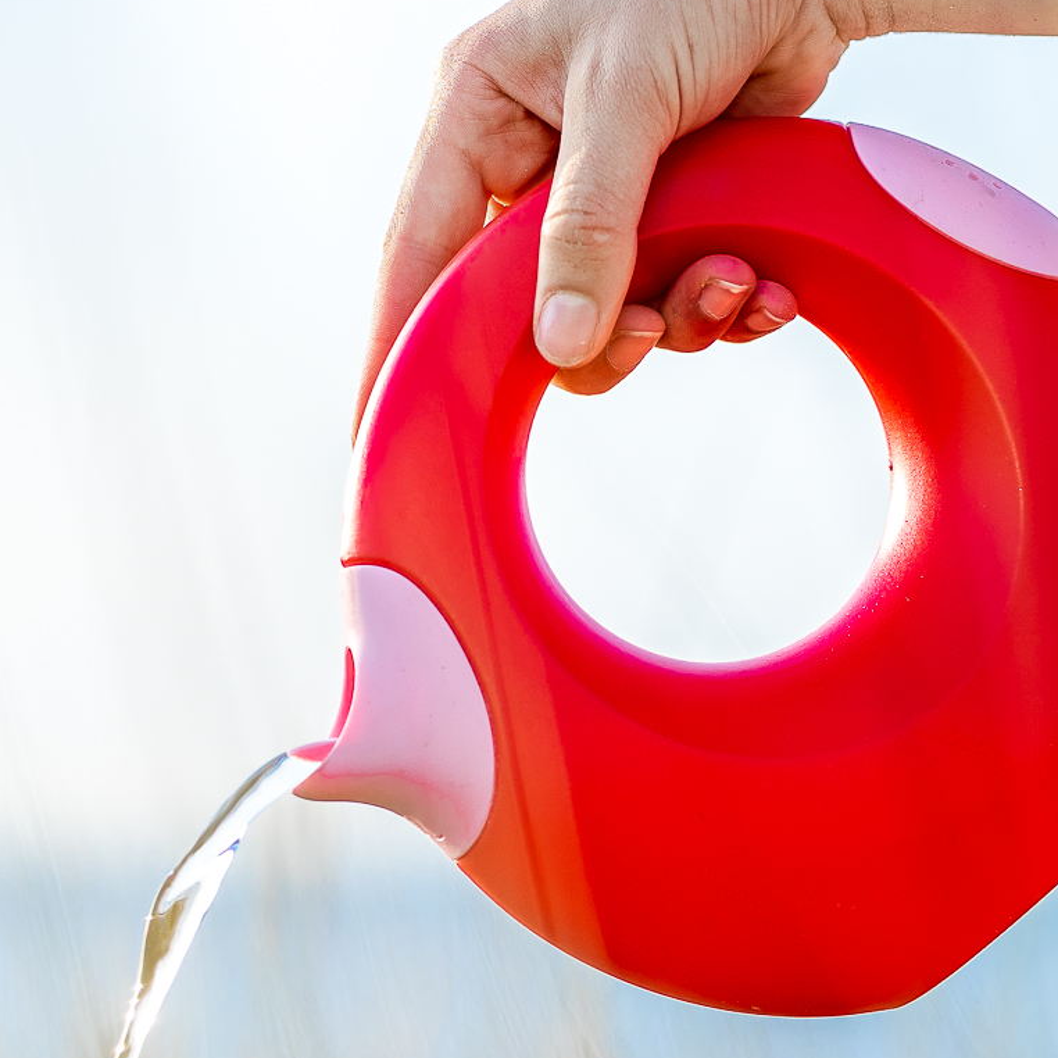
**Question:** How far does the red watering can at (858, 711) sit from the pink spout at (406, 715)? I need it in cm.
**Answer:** around 12.0 cm

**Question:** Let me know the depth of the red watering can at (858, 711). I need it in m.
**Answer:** around 0.672 m

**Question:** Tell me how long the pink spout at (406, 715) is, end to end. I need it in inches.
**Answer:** around 3.0 in

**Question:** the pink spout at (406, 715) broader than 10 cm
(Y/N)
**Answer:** N

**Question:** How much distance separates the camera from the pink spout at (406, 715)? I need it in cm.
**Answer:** around 64.6 cm

